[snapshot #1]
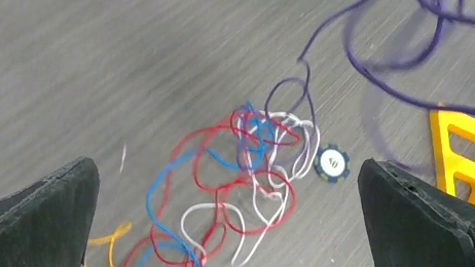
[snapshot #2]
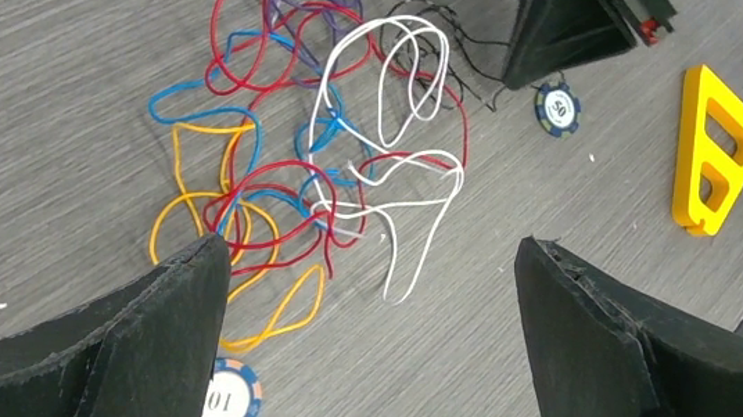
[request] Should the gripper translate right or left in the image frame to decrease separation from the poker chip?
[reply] Left
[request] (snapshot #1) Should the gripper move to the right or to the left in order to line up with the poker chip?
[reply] Right
